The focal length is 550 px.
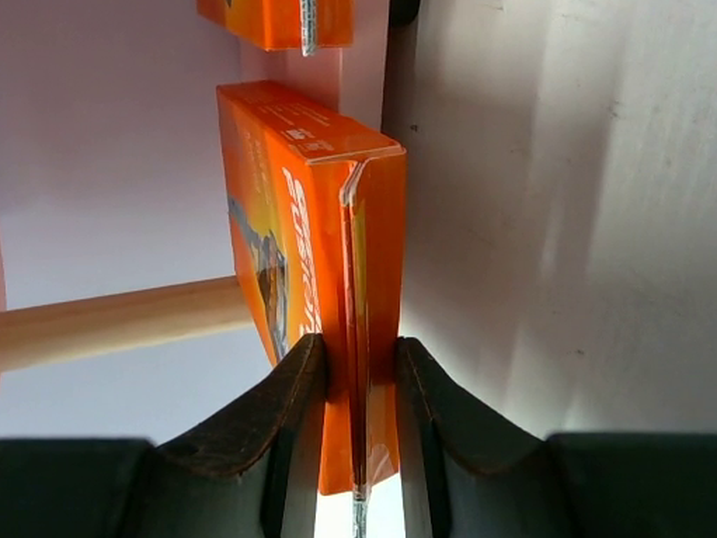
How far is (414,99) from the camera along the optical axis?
0.191m

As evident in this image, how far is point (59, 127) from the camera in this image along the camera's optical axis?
0.314 m

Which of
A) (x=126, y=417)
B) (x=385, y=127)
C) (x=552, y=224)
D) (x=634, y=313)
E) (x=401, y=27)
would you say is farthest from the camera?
(x=126, y=417)

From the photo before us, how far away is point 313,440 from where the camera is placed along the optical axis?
12.4 cm

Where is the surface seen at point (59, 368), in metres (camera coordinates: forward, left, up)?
(0.396, 0.215, -0.072)

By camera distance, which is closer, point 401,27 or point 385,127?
point 401,27

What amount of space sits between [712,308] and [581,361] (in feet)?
0.127

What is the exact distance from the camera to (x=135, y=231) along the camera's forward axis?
36.5 centimetres

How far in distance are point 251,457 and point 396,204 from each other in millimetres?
70

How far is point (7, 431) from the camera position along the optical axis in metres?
0.406

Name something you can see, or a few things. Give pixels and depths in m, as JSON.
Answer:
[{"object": "orange box", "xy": [317, 316], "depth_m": 0.139}]

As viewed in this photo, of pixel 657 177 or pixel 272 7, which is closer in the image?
pixel 657 177

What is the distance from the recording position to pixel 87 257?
1.193ft

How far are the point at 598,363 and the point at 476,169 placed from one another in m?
0.065

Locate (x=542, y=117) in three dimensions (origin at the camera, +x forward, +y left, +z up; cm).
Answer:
(13.0, -4.4, 3.6)

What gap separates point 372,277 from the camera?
0.128 metres

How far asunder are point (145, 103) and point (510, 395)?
10.66 inches

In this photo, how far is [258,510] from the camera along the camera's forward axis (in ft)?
0.219
